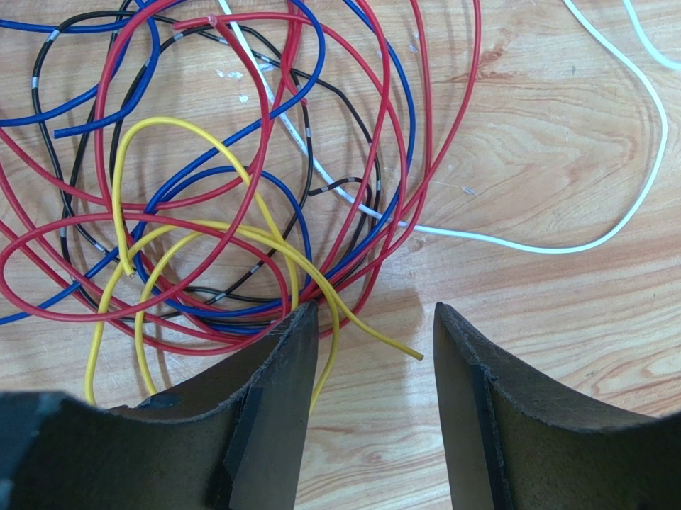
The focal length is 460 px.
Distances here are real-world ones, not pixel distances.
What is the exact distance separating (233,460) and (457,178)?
0.413 ft

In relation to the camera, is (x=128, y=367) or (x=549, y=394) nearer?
(x=549, y=394)

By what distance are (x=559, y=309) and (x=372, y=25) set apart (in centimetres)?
12.3

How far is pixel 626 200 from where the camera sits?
17.3cm

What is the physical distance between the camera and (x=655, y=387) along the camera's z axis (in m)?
0.179

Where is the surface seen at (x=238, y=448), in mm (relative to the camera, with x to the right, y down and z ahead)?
(-14, 27, 65)

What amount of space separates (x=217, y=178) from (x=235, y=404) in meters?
0.092

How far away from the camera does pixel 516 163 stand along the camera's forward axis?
0.541 feet

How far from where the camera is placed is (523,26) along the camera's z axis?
0.163m

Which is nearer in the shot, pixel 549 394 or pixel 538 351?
pixel 549 394

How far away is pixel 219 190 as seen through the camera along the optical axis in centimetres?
14.9

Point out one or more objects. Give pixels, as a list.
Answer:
- black cable [35, 98]

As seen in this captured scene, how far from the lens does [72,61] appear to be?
0.462 ft

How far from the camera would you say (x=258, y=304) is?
15.2cm

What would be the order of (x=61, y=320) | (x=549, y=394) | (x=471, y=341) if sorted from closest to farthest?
(x=549, y=394) < (x=471, y=341) < (x=61, y=320)

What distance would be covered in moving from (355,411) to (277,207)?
0.245ft

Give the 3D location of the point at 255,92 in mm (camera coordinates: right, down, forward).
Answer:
(-27, -52, 149)

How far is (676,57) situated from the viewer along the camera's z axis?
0.174m
